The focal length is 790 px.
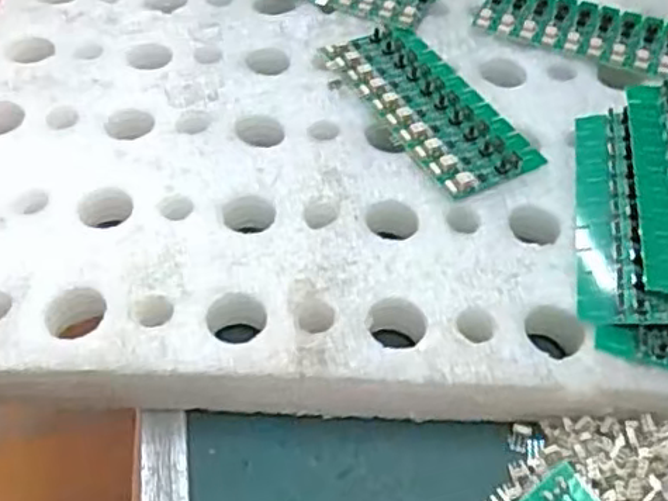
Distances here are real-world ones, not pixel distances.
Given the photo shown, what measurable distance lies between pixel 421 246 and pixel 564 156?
10.4cm

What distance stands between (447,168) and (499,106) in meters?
0.069

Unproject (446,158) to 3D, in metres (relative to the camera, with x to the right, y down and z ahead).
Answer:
(0.058, -0.048, 0.404)

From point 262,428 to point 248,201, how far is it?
110 millimetres

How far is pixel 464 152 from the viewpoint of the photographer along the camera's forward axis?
0.414 metres

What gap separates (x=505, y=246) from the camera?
0.377 meters

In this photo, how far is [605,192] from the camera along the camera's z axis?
0.391m

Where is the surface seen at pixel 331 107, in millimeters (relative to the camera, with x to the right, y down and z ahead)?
(-1, -80, 435)

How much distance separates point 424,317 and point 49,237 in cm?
17.7

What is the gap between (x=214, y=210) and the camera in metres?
0.386

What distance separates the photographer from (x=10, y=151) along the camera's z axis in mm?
405

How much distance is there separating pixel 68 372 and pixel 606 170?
27.5cm

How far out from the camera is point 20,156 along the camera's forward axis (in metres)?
0.403

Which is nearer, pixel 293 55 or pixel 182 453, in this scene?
pixel 182 453

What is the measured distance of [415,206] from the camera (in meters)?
0.393

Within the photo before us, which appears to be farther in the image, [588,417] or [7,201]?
[7,201]

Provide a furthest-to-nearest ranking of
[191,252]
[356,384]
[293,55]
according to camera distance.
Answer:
[293,55] > [191,252] > [356,384]

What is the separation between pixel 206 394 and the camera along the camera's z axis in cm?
34.2

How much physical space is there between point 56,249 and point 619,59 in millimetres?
336

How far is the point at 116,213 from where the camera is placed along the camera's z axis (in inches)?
15.03

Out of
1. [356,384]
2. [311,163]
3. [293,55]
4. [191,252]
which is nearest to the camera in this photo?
[356,384]

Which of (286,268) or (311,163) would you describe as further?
(311,163)

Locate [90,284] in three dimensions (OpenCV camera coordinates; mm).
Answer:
(-108, 15, 354)
